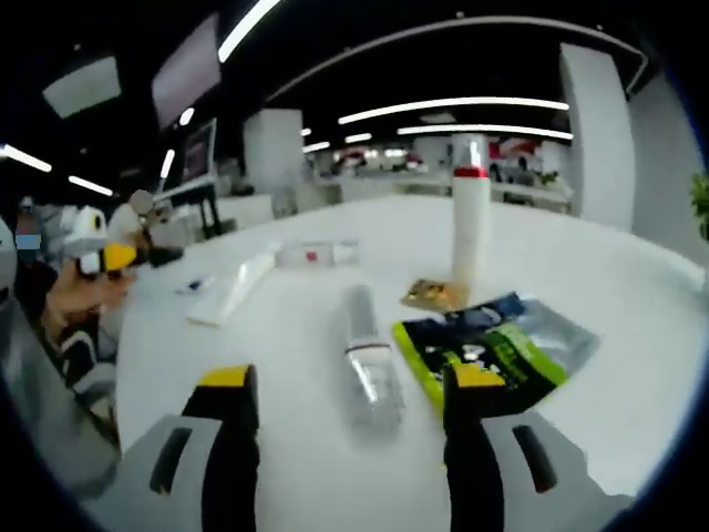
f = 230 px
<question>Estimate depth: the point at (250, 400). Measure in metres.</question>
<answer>Around 0.08 meters.</answer>
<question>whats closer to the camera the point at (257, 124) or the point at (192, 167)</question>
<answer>The point at (192, 167).</answer>
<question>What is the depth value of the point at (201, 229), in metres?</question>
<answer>Around 1.58 meters.</answer>
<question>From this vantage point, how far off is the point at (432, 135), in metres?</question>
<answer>Around 4.12 meters.</answer>
